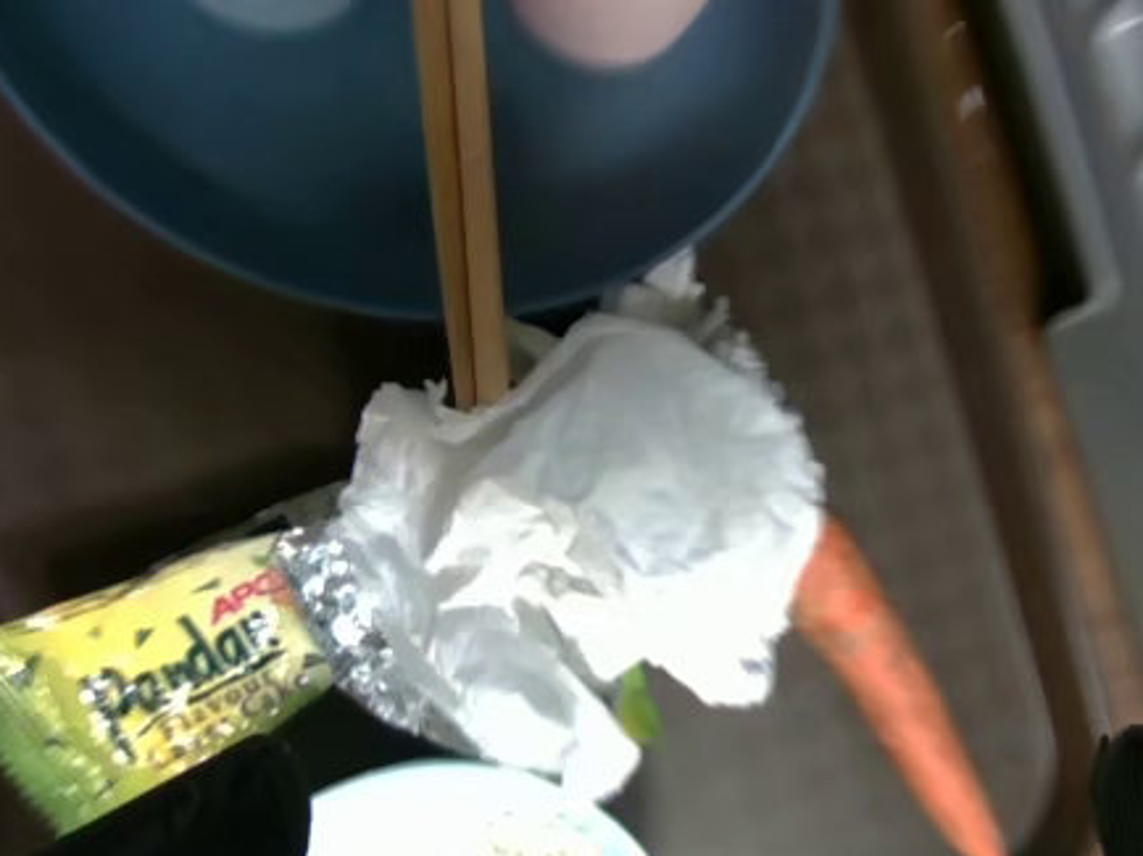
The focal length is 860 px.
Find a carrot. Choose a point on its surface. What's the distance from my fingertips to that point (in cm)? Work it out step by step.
Where the fingertips would meet: pixel (685, 778), depth: about 9.5 cm
Carrot: pixel (849, 620), depth: about 23.7 cm
Forward = object depth - fingertip depth = 23.7 - 9.5 = 14.2 cm
Right of the fingertips: about 4.4 cm
Down from the fingertips: about 0.6 cm
Distance = sqrt(forward^2 + right^2 + down^2) = sqrt(14.2^2 + 4.4^2 + 0.6^2) = 14.9 cm
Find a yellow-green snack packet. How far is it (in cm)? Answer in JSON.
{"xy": [117, 686], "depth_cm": 19.1}
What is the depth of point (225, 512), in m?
0.222
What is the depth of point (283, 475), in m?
0.226
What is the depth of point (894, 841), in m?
0.267
